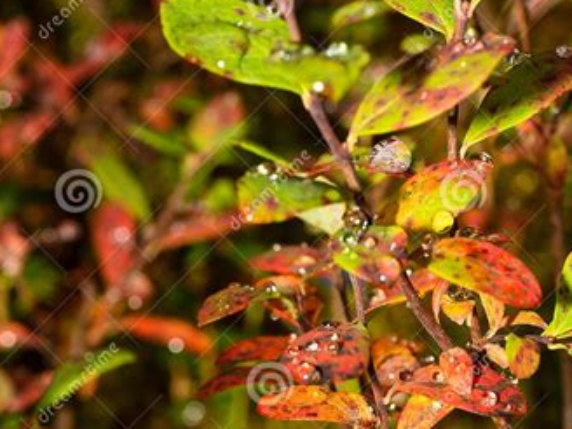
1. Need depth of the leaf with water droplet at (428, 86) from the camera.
About 8.1 inches
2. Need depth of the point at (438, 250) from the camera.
About 8.6 inches
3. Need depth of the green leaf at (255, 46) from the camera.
About 8.2 inches
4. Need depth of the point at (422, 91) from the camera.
About 8.2 inches
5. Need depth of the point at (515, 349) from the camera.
About 9.4 inches
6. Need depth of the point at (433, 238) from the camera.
About 8.8 inches
